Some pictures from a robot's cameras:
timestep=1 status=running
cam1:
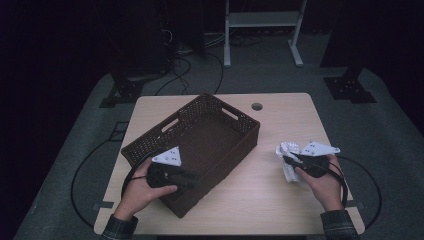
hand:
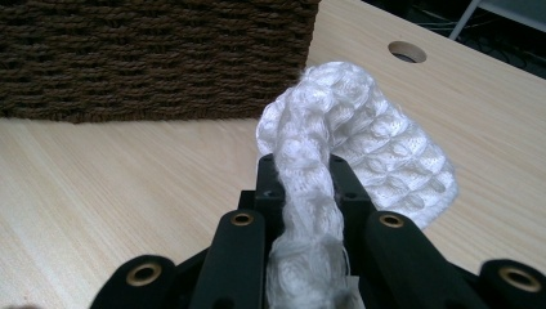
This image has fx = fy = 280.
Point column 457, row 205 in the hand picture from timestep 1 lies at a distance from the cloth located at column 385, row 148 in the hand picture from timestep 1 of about 13 cm.
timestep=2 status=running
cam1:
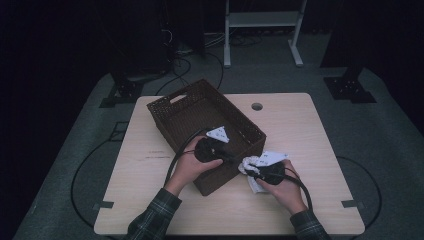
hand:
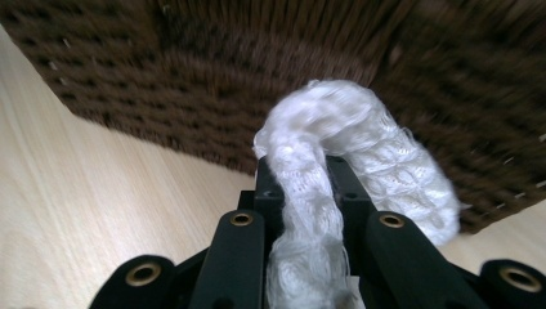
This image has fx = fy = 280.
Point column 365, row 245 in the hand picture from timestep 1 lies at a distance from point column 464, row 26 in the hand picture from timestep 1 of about 220 cm.
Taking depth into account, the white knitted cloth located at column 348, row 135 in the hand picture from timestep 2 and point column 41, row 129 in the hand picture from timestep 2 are 19 cm apart.
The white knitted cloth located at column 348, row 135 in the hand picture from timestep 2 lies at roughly 9 cm from the camera.
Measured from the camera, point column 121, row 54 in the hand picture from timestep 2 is 12 cm away.
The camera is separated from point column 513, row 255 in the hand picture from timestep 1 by 20 cm.
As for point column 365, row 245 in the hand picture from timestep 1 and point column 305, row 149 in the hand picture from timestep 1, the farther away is point column 305, row 149 in the hand picture from timestep 1.
